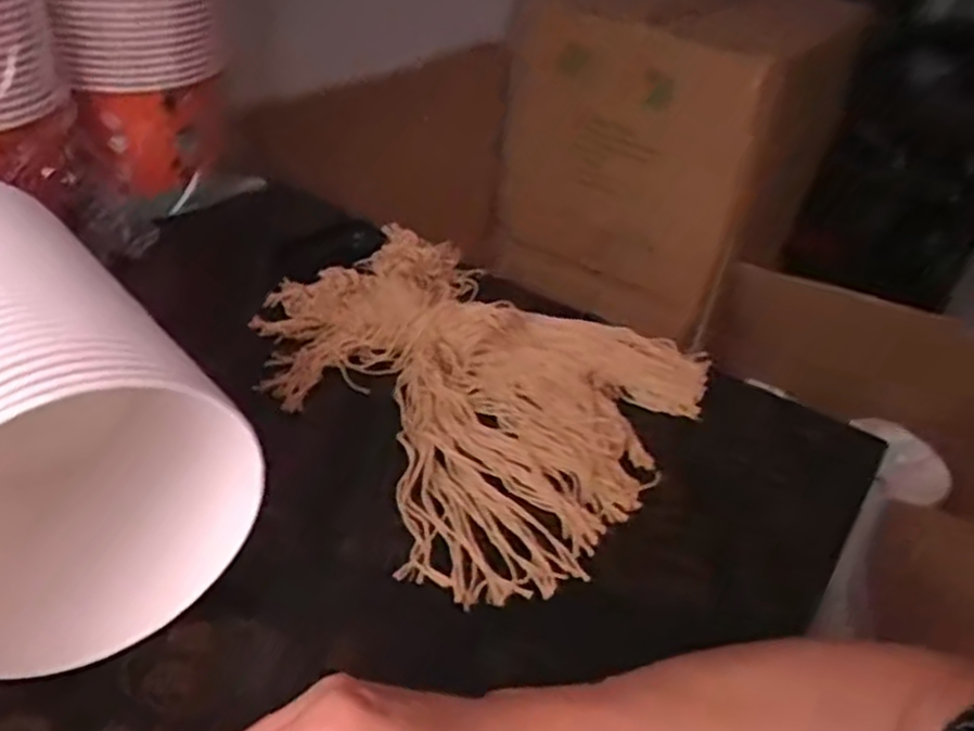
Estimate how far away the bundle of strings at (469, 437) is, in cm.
61.1
